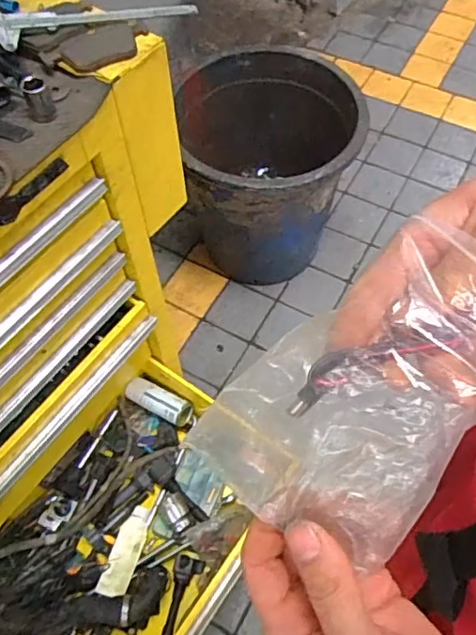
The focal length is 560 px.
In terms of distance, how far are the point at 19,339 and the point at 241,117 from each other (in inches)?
42.60

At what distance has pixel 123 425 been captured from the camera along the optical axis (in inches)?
47.50

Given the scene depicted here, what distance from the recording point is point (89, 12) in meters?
0.64

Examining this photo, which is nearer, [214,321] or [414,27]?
[214,321]

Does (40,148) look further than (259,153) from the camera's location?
No

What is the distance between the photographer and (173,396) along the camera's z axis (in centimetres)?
118.9

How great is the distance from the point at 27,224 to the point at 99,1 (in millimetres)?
918

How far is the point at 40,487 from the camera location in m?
1.13

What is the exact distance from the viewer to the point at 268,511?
28.9cm

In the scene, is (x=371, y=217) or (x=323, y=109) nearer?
(x=323, y=109)

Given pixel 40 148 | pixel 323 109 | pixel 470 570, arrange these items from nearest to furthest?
pixel 470 570 < pixel 40 148 < pixel 323 109

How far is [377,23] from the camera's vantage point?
229.6 cm

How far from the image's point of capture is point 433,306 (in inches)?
10.41

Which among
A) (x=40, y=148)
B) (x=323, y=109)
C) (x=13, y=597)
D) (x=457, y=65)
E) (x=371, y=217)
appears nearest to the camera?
(x=40, y=148)

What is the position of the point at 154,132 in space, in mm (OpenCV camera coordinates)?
(-111, -246, 745)

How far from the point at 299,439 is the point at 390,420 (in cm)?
4.9

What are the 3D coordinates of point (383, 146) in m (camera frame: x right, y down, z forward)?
(0.515, -0.606, 1.972)

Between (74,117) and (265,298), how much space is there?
3.671 feet

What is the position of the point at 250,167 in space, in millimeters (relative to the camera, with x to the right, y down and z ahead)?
(37, -453, 1692)

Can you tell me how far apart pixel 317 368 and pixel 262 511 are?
7.9cm

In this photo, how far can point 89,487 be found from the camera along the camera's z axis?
3.767 feet

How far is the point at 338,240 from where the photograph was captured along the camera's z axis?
1780 millimetres

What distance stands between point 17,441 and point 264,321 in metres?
0.94
